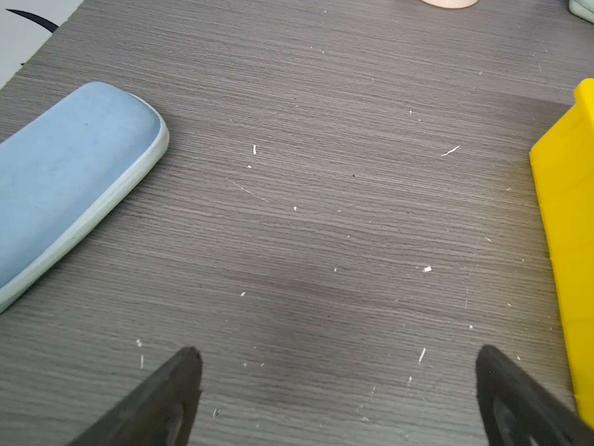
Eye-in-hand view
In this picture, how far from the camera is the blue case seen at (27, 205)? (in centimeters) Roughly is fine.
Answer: ~21 centimeters.
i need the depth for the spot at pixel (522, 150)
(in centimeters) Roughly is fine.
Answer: ~26 centimeters.
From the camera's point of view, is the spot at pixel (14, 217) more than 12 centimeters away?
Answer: Yes.
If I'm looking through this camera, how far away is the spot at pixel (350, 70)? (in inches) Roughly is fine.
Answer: ~12 inches.
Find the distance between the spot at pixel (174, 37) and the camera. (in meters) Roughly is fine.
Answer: ~0.33 meters.
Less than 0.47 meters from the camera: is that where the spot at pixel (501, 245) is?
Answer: Yes.
